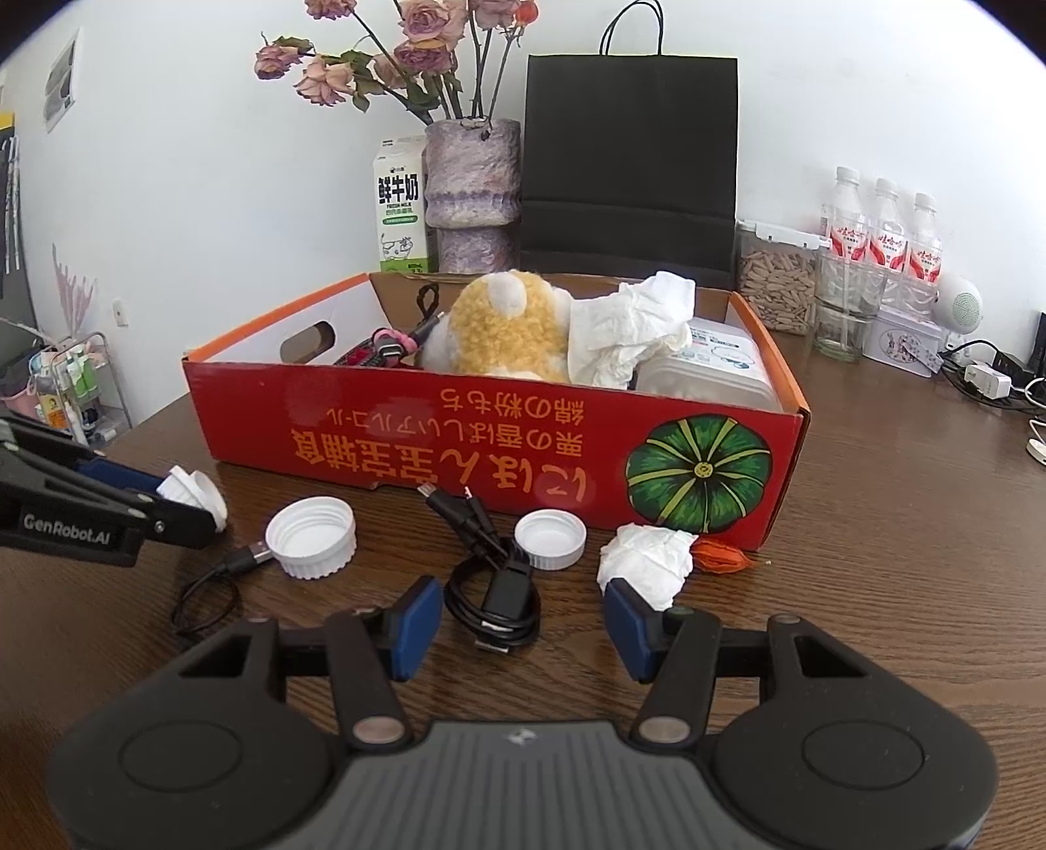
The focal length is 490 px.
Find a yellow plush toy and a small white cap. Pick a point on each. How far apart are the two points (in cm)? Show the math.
Yellow plush toy: at (506, 327), depth ≈ 21.5 cm
Small white cap: at (550, 538), depth ≈ 20.6 cm
Gap in the image plane ≈ 9.6 cm
Depth gap = 21.5 - 20.6 = 0.9 cm
Straight-line distance = √(gap in the image plane² + depth gap²) = √(9.6² + 0.9²) = 9.6 cm
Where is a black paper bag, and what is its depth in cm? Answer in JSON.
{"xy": [629, 162], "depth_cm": 46.6}
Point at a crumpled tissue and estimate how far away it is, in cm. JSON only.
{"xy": [646, 563], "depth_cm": 17.5}
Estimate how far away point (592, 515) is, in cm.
21.5
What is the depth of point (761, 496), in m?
0.185
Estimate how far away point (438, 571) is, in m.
0.199
